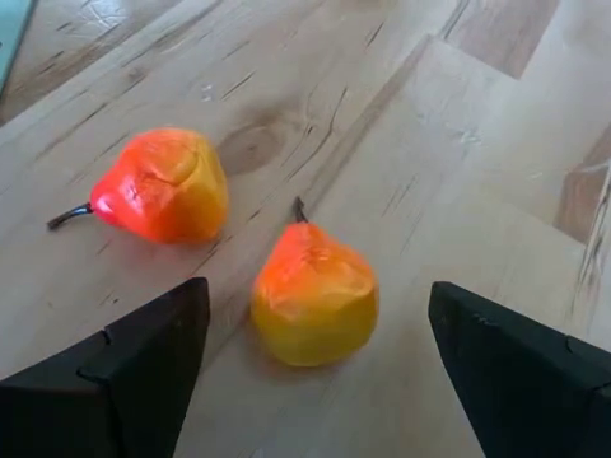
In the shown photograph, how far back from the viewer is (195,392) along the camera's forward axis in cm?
9.9

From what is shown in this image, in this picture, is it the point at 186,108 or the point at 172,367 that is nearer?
the point at 172,367

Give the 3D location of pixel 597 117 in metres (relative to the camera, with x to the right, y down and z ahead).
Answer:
(0.120, -0.046, 0.177)

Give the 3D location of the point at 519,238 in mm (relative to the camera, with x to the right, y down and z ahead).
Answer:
(70, 3, 139)

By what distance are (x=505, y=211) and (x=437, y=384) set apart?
0.217 feet

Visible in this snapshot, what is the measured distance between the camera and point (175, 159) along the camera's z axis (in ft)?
0.320

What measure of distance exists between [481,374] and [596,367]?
23 mm

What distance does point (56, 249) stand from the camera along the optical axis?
108 millimetres

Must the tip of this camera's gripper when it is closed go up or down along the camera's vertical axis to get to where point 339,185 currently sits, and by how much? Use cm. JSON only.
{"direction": "up", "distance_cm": 3.4}

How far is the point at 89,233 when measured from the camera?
112 millimetres

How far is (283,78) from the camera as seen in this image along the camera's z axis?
154 mm

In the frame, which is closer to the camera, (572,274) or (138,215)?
(138,215)

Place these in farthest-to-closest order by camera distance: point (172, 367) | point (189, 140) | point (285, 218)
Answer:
point (285, 218), point (189, 140), point (172, 367)

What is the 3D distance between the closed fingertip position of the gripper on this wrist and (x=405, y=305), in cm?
2.7

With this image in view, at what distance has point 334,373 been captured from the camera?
0.352 ft

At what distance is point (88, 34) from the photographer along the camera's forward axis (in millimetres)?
146

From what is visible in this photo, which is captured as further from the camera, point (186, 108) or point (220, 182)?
point (186, 108)

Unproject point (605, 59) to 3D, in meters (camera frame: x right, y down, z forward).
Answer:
(0.138, -0.078, 0.198)

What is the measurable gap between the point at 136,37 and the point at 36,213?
0.079 m

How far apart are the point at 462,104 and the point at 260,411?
13.5 centimetres

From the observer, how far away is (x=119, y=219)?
0.329ft

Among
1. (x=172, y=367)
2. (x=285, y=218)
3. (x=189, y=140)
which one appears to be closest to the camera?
(x=172, y=367)

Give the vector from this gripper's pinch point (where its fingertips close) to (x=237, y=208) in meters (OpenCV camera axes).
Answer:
(-0.024, -0.026, 0.015)

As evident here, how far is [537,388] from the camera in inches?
2.75

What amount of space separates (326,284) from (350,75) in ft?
0.335

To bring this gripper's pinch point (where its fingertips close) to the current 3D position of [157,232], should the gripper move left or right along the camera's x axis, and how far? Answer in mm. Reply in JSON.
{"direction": "left", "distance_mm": 39}

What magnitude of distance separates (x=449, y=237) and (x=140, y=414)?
10.4 centimetres
